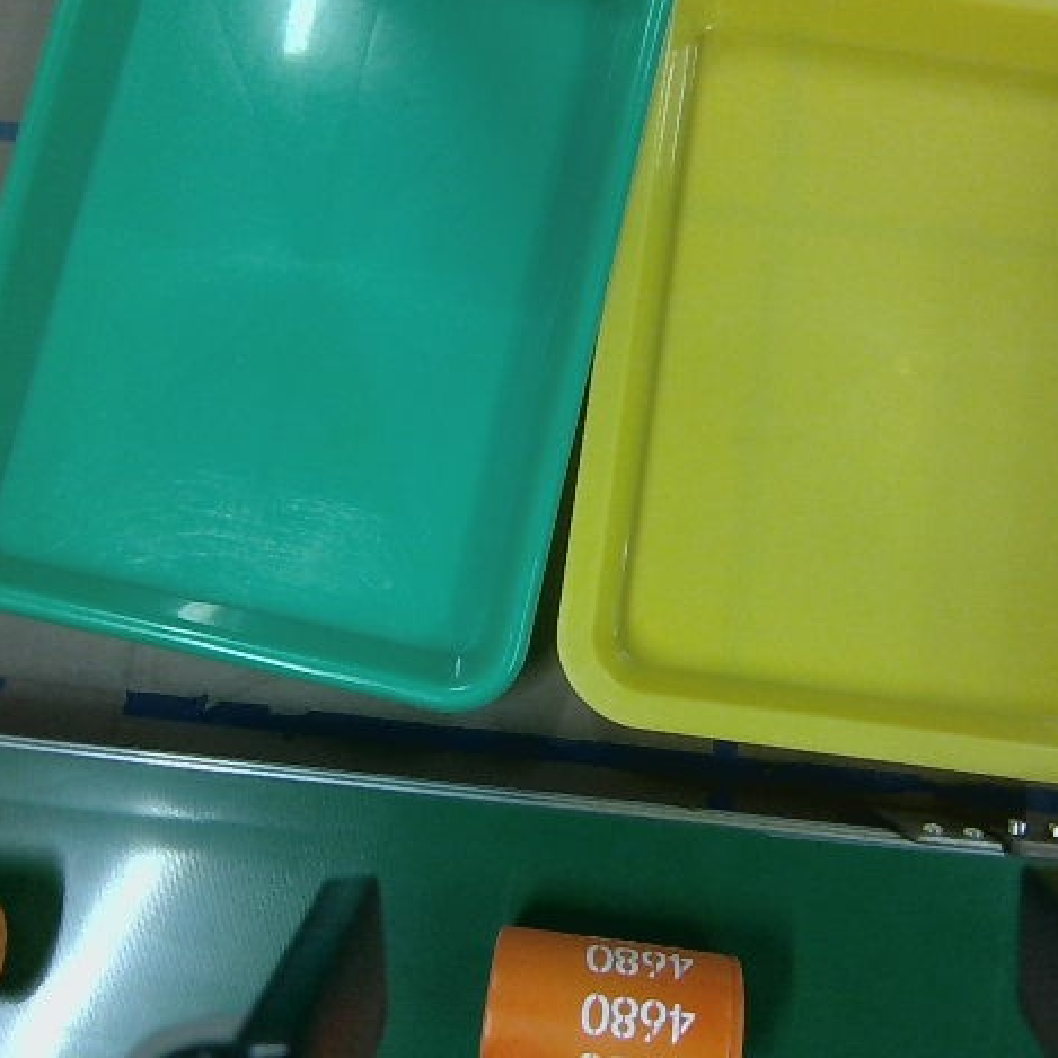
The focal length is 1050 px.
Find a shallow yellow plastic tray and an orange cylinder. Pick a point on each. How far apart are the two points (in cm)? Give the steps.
Shallow yellow plastic tray: pixel (905, 488), depth ≈ 44.5 cm
Orange cylinder: pixel (569, 995), depth ≈ 33.7 cm
Gap in the image plane ≈ 21.6 cm
Depth gap = 44.5 − 33.7 = 10.8 cm
Distance = √(gap in the image plane² + depth gap²) = √(21.6² + 10.8²) = 24.1 cm
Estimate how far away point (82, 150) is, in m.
0.443
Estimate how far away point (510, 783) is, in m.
0.421
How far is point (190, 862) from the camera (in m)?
0.360
